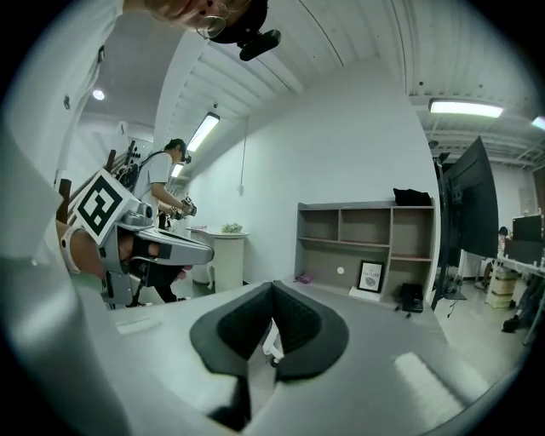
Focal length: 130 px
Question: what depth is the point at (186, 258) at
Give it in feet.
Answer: About 0.4 ft

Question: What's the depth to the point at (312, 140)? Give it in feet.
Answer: About 3.3 ft

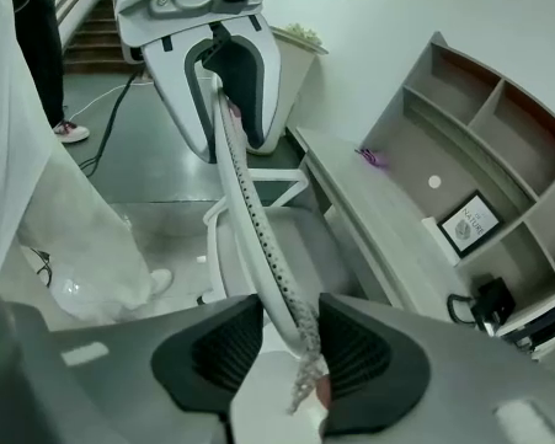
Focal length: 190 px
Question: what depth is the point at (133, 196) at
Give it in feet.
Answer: About 2.4 ft

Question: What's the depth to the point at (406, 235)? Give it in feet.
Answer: About 1.5 ft

